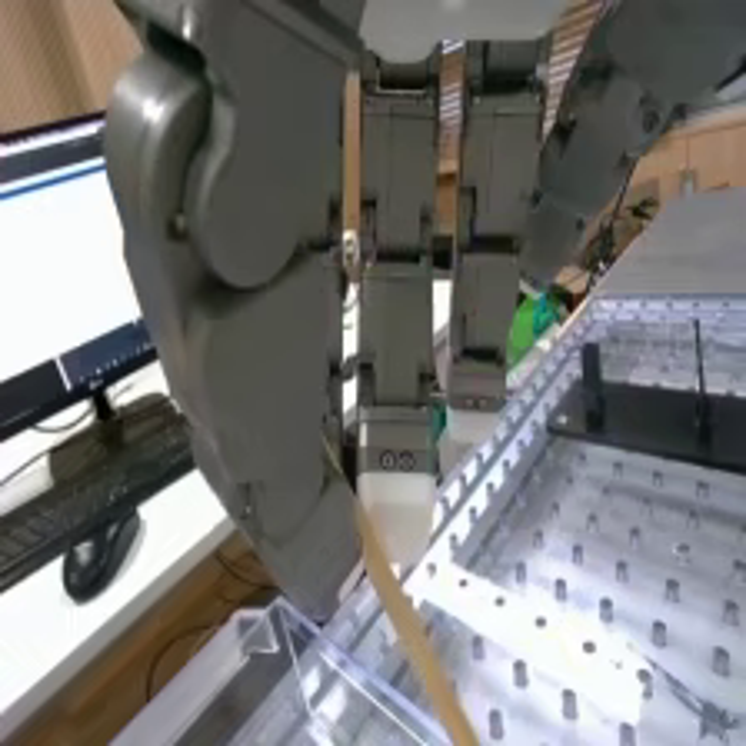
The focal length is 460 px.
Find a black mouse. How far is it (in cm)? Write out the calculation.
Pixel: (91, 564)
Endpoints: (88, 539), (116, 567)
Size in the image = √((116 − 88)² + (567 − 539)²) = 40 px
Physical size ≈ 4.3 cm
Distance = focal length × physical size ÷ size in the image = 460 × 4.3 ÷ 40 = 49.5 cm
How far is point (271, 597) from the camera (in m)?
1.502
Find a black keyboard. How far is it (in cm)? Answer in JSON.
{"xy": [111, 467], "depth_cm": 67.9}
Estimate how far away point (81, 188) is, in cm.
76.0
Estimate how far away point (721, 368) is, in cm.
38.3
